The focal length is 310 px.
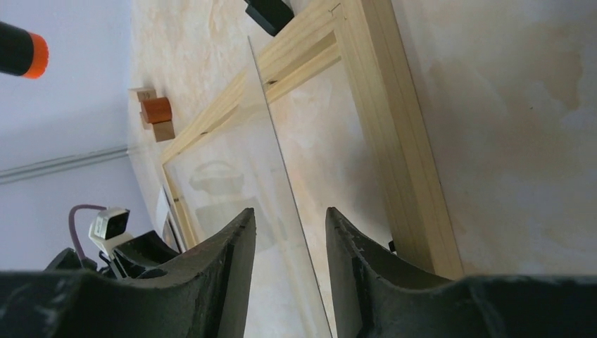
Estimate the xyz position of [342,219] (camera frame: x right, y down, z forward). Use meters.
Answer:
(0.018, 0.020, 0.123)

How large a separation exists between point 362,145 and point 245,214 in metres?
0.059

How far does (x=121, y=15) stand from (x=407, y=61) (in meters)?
0.493

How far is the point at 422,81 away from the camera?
10.4cm

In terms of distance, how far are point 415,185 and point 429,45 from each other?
4.6 centimetres

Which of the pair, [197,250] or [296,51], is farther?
[296,51]

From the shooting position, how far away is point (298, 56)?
13.4cm

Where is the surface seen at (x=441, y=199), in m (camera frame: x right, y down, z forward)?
(0.050, 0.010, 0.107)

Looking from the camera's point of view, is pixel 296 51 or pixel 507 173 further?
pixel 296 51

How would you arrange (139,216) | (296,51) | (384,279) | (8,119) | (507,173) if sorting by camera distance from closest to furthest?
(384,279) < (507,173) < (296,51) < (8,119) < (139,216)

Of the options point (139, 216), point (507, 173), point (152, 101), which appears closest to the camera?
point (507, 173)

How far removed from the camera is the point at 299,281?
221 mm

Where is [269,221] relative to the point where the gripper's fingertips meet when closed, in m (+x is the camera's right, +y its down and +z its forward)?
(-0.018, 0.018, 0.083)

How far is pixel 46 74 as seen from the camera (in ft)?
1.698

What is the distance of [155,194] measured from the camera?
71.3cm

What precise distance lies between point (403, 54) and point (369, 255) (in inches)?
2.70

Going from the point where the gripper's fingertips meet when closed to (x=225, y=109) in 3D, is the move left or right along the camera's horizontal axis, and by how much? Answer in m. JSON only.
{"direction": "left", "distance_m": 0.048}

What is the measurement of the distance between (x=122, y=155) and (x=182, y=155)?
74.8 cm

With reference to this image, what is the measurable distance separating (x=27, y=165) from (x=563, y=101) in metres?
1.139

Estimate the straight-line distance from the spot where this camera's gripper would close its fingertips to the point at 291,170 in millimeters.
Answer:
45

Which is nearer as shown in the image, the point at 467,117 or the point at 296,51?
the point at 467,117

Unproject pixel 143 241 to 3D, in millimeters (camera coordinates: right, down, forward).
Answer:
(-259, 117, 503)

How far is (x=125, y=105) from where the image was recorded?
28.45 inches

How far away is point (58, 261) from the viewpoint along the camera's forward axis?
464mm

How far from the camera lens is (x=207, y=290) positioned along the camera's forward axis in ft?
0.212

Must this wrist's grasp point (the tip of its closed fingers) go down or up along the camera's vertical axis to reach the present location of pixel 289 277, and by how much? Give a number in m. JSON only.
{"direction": "down", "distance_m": 0.061}

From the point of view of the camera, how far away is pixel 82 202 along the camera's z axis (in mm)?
918
